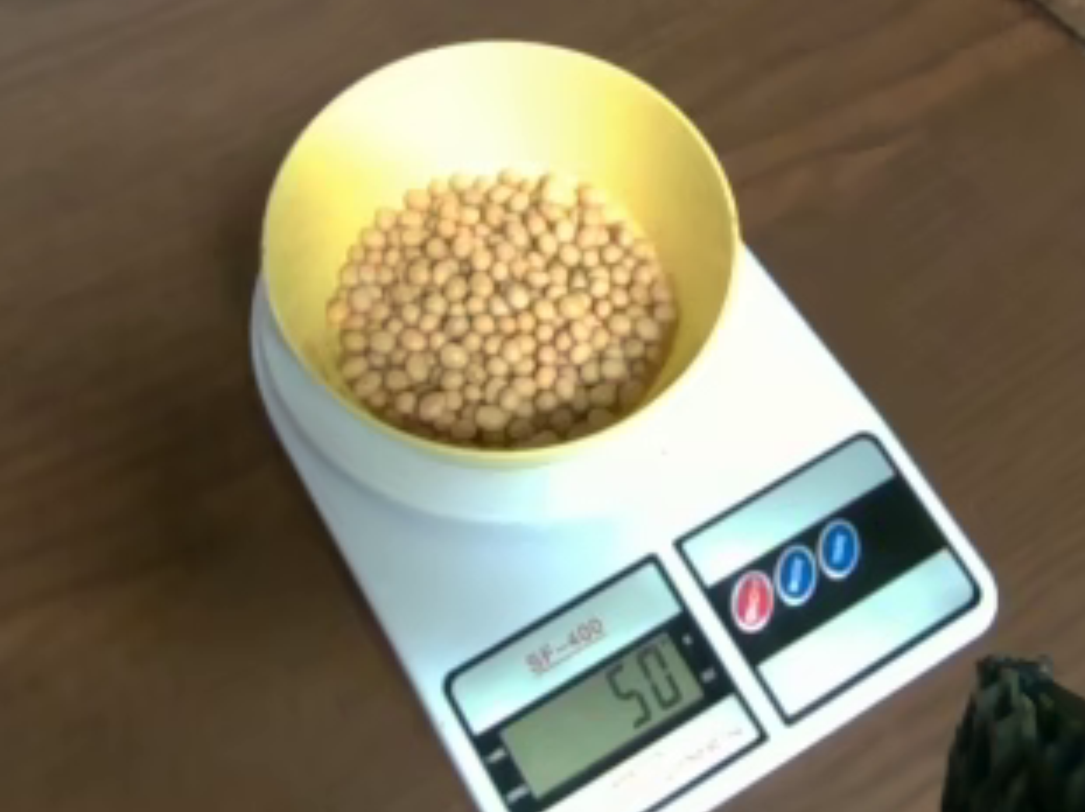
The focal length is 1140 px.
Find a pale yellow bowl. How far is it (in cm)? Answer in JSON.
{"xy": [488, 103], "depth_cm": 32.2}
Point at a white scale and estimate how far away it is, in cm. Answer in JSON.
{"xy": [666, 600], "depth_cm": 30.8}
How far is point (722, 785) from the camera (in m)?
0.292
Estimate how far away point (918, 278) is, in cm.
37.1
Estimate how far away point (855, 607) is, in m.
0.309
